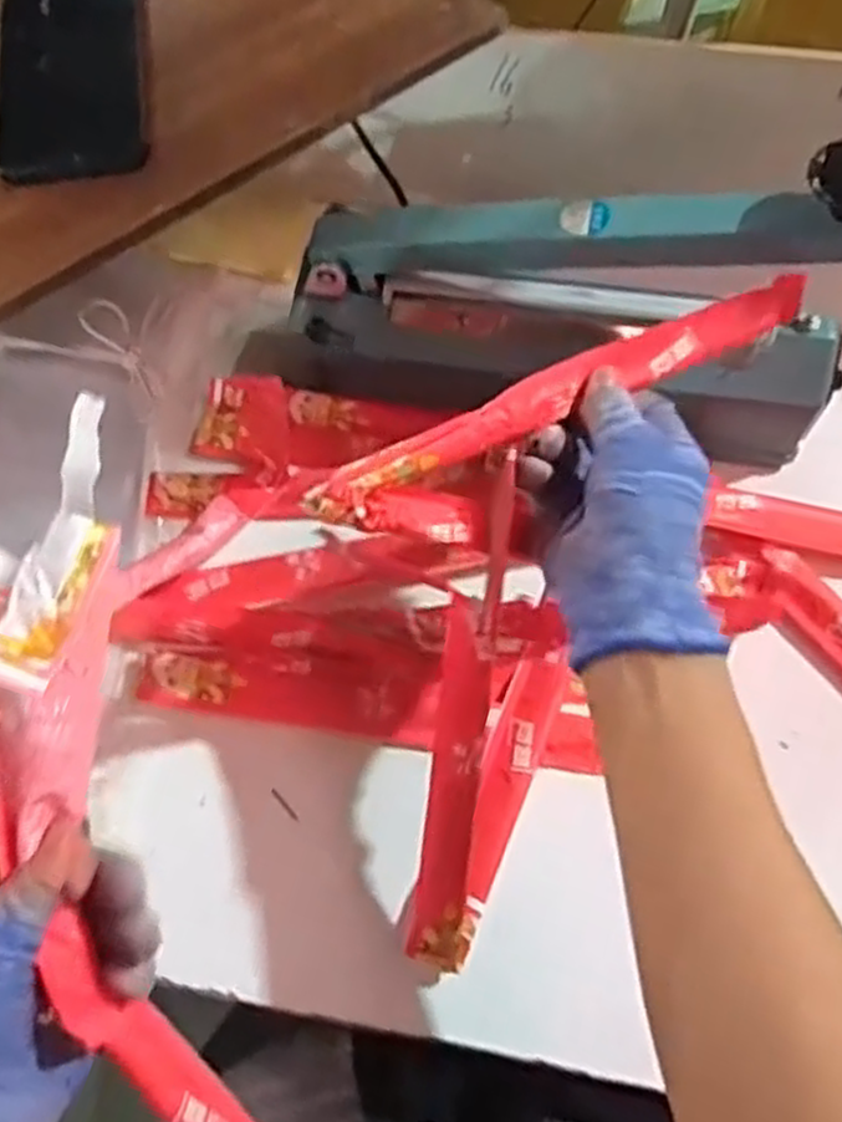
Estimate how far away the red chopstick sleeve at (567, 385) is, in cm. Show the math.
Edge pixels: (307, 504), (805, 288)
Actual size ≈ 23.9 cm
Size in pixels = √((805 − 307)² + (504 − 288)²) = 543 px
Focal length ≈ 900 px
Distance from the camera = focal length × actual size ÷ size in pixels = 900 × 23.9 ÷ 543 = 39.6 cm
